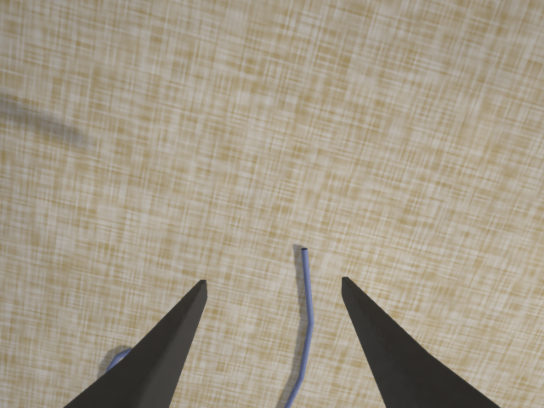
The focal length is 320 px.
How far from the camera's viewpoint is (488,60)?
0.199 metres

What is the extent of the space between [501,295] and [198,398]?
24.2 centimetres

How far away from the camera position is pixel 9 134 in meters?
0.206

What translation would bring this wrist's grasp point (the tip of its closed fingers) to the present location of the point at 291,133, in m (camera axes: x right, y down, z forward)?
(0.012, -0.082, 0.069)

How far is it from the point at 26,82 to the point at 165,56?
0.088m

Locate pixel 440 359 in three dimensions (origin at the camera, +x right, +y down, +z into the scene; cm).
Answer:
(12.9, 12.0, 24.6)

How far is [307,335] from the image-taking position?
236mm

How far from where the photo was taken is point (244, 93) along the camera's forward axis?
0.202 metres

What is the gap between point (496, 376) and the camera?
25.0 centimetres

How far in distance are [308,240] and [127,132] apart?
139 millimetres

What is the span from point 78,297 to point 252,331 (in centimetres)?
12.8

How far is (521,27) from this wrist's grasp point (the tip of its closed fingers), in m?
0.215

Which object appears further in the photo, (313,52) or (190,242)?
(190,242)

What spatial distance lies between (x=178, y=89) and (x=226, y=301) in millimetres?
148

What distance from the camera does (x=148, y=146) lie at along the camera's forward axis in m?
0.208

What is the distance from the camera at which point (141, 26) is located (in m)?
0.193

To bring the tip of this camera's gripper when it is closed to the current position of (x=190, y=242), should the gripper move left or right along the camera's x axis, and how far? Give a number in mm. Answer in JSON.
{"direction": "left", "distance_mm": 57}

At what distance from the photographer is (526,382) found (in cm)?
25.2

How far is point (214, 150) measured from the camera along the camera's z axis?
0.687 ft

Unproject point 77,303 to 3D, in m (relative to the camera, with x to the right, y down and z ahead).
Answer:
(-0.141, 0.072, 0.232)

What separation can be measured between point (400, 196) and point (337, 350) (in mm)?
125

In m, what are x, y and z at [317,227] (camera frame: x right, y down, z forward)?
(0.031, 0.016, 0.222)
